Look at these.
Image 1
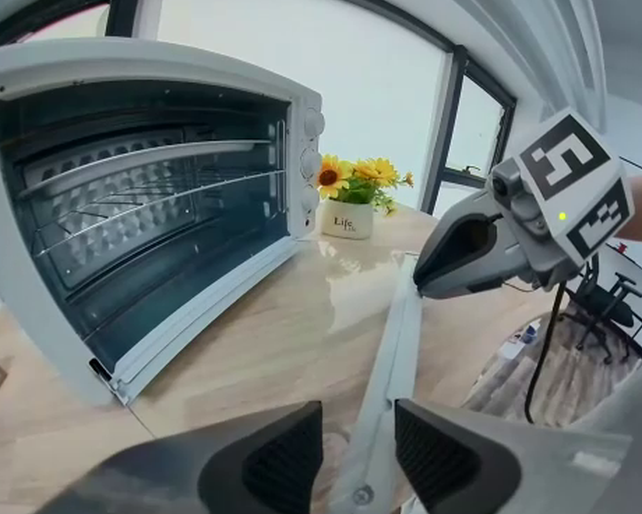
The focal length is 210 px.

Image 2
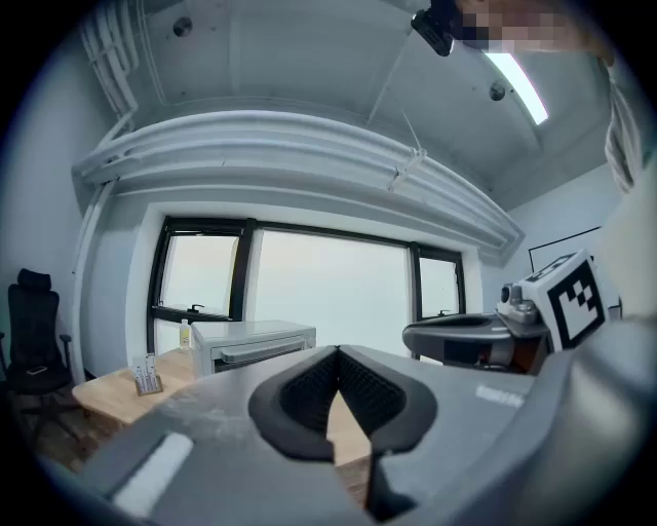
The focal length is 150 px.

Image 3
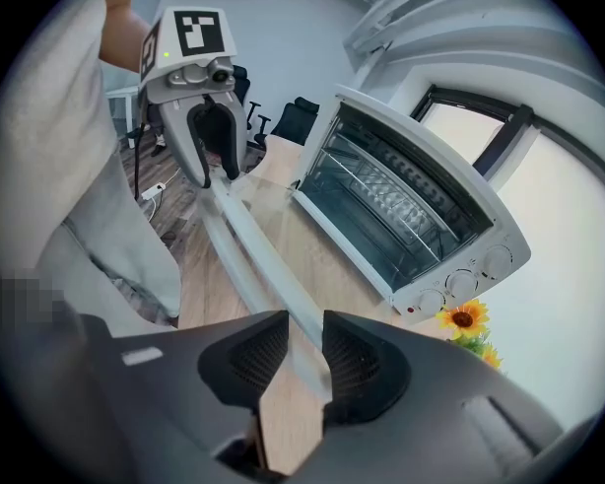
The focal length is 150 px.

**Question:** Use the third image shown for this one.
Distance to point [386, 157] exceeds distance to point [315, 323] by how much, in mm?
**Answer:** 261 mm

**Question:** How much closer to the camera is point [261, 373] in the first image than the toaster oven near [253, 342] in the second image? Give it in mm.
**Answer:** 225 mm

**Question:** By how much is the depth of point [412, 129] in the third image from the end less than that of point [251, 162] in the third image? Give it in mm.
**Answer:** 682 mm

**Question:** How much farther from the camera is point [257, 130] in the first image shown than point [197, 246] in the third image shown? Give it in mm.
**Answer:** 121 mm

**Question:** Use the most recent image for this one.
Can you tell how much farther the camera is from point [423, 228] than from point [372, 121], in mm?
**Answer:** 167 mm

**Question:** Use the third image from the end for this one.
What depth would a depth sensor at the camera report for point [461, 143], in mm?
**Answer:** 1291 mm

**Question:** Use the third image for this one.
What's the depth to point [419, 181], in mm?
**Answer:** 340 mm

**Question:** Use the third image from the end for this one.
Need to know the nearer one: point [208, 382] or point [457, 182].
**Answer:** point [208, 382]

